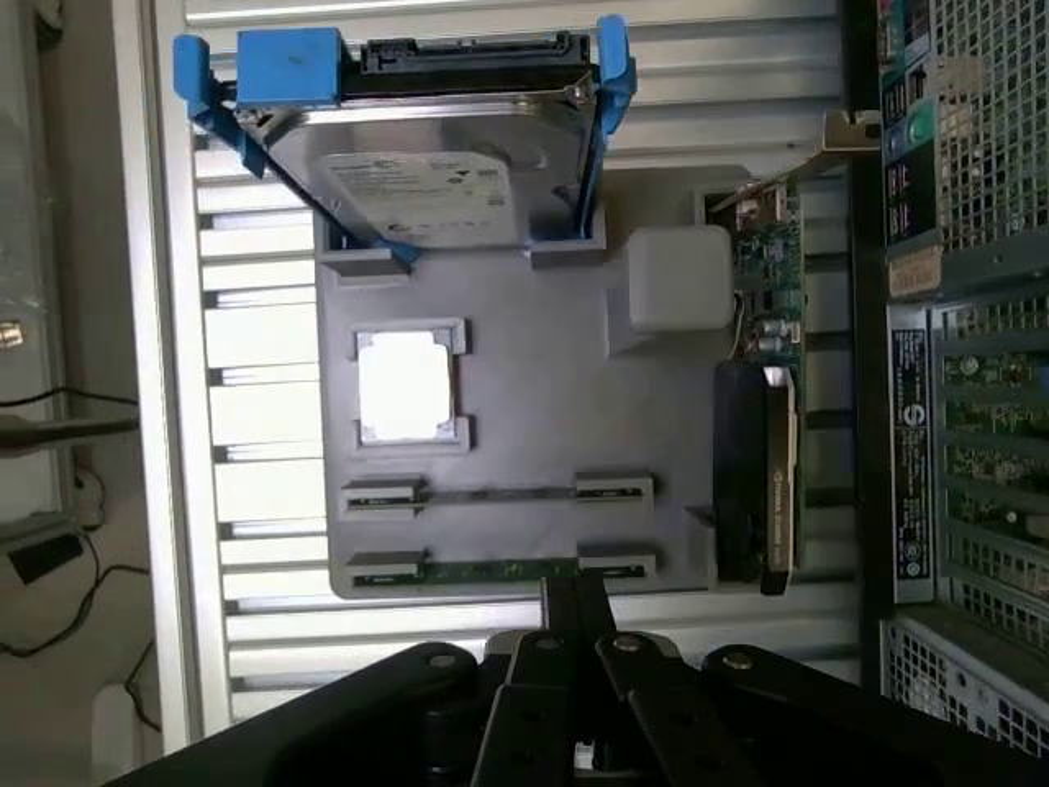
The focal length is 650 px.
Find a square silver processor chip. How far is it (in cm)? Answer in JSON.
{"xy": [405, 389], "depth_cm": 30.6}
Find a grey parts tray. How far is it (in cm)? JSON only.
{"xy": [525, 412], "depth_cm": 31.7}
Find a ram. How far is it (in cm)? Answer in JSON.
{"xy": [494, 571], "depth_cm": 31.6}
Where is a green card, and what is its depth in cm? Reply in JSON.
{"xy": [762, 412], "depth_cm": 24.4}
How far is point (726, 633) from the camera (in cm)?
32.6
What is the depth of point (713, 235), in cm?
17.7
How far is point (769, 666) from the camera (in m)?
0.100
